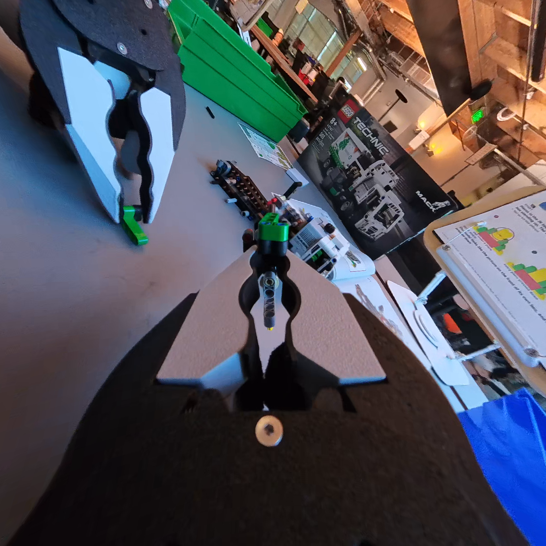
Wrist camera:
Question: The point at [61, 250] and the point at [303, 66]: which of them is farther from the lens?
Options: the point at [303, 66] | the point at [61, 250]
Answer: the point at [303, 66]

Question: The point at [518, 318] and the point at [212, 332]: which of them is farther from the lens?
Options: the point at [518, 318] | the point at [212, 332]
Answer: the point at [518, 318]

Question: The point at [351, 397] and the point at [437, 217]: which of them is farther from the lens?
Options: the point at [351, 397] | the point at [437, 217]
Answer: the point at [437, 217]

